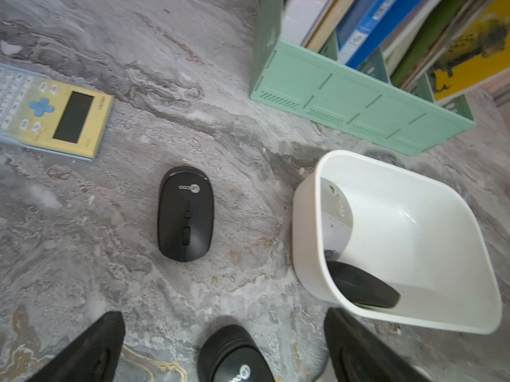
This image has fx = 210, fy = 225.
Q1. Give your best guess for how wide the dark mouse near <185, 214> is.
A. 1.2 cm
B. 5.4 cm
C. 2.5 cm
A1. B

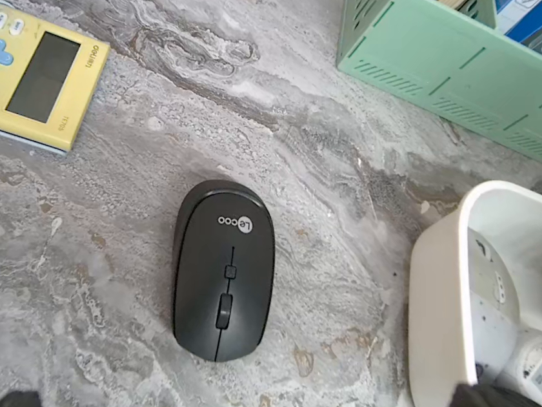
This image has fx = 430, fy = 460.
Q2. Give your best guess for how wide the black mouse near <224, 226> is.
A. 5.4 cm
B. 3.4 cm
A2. A

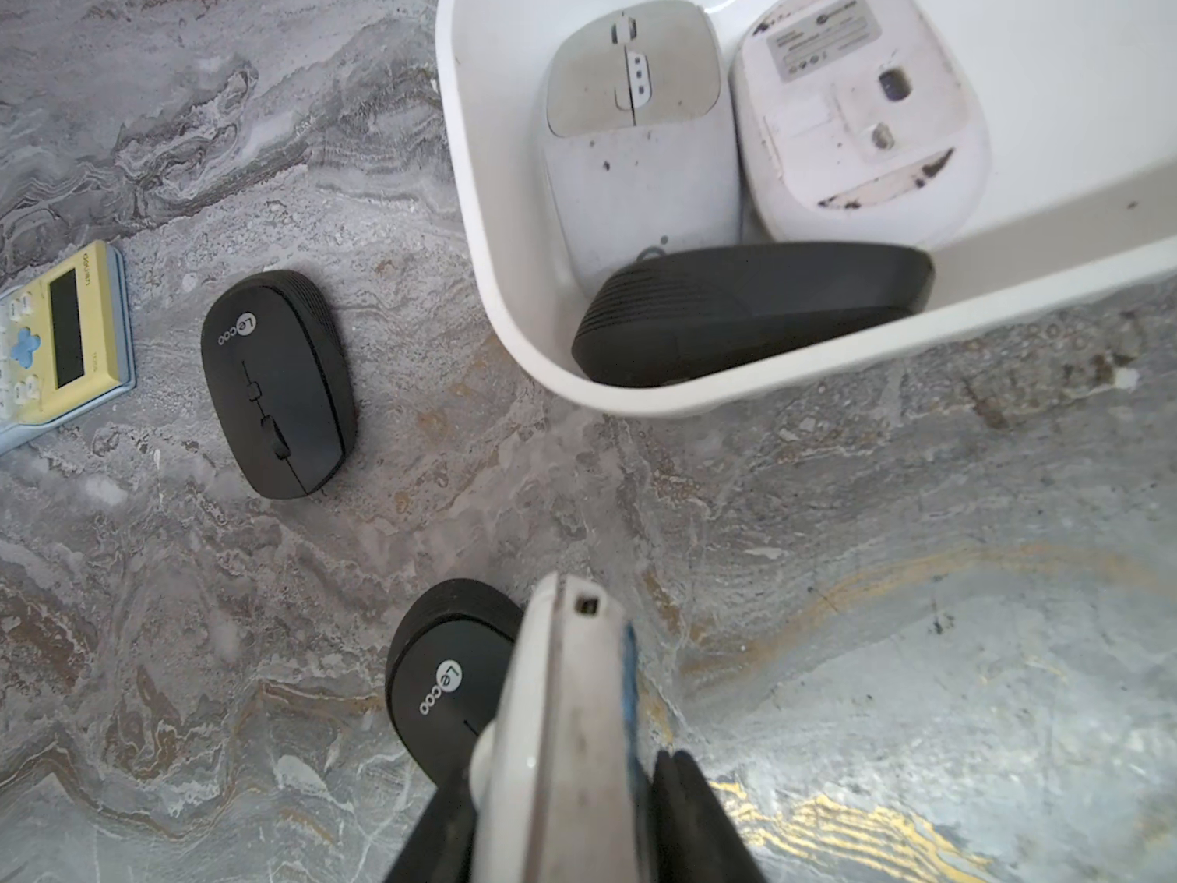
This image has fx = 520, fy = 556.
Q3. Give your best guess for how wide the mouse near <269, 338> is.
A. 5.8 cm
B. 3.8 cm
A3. A

